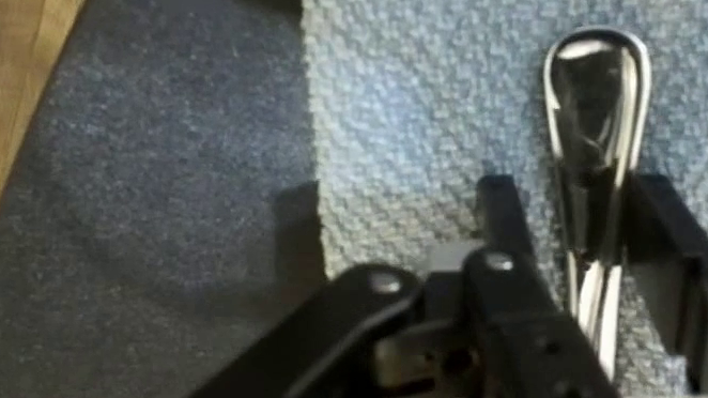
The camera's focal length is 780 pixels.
Input: how far is it pixel (436, 336) to pixel (646, 297)
1) 251 mm 2) 97 mm 3) 156 mm 4) 60 mm
Output: 4
Input: Camera distance of pixel (646, 297)?
1) 95 mm 2) 156 mm
Output: 2
Input: Is pixel (526, 87) at a shallower depth than pixel (191, 343)?
1) Yes 2) No
Output: 1
Input: Please report how much more distance separates the camera from pixel (320, 245) than from pixel (436, 336).
1) 66 mm 2) 129 mm
Output: 1
Input: Report the depth value at pixel (263, 220).
1) 187 mm 2) 119 mm
Output: 1
Input: Find the depth of pixel (690, 73).
1) 44 mm 2) 319 mm 3) 85 mm 4) 164 mm
Output: 4
Input: how far between pixel (526, 87) and pixel (320, 245)
1) 27 mm 2) 131 mm 3) 60 mm 4) 287 mm
Output: 3
Input: If I drew a straight line from pixel (263, 220) to pixel (191, 343), how long would it be?
1) 57 mm 2) 36 mm
Output: 2
